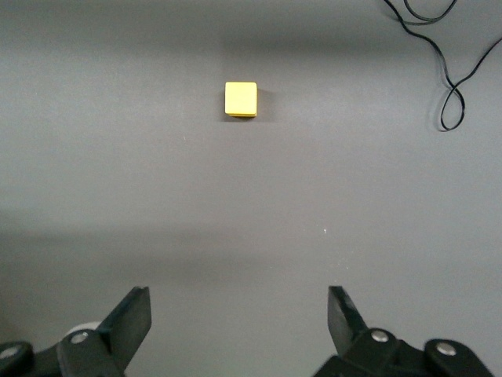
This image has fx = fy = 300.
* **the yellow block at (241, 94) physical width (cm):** 5.1
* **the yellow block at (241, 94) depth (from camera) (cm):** 48.9
